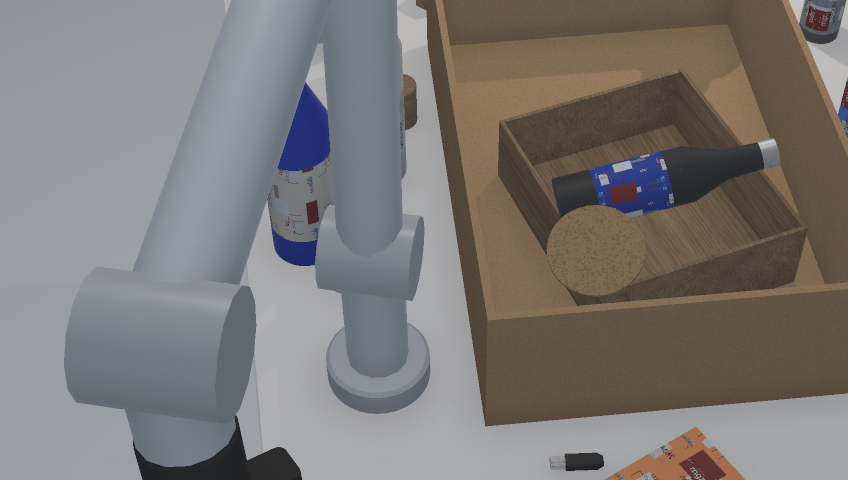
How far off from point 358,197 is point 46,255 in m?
1.597

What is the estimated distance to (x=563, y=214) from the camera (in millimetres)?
1474

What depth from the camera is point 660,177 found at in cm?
146.7

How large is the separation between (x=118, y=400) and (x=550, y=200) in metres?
0.800

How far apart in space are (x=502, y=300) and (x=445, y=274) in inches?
2.92

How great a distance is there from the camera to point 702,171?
146.8cm

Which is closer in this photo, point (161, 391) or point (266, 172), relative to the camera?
point (161, 391)

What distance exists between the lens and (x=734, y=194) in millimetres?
1643

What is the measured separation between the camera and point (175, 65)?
121.71 inches

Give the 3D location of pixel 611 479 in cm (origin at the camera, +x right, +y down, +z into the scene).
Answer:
(18.1, 23.1, 138.9)

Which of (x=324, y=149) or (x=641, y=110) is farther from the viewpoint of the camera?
(x=641, y=110)

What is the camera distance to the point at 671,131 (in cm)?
173.6

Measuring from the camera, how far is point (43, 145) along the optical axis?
9.618 ft

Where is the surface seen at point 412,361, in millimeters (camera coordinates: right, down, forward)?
(-12, 124, 1473)

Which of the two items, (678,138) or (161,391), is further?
(678,138)

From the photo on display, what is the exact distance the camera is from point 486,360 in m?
1.381

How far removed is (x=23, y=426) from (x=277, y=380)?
111.2 cm
